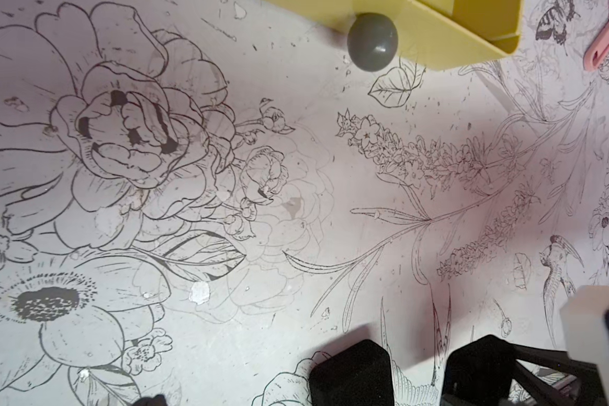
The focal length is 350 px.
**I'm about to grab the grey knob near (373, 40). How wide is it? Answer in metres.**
I'd put it at 0.027 metres.

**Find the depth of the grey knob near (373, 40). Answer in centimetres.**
18.6 centimetres from the camera.

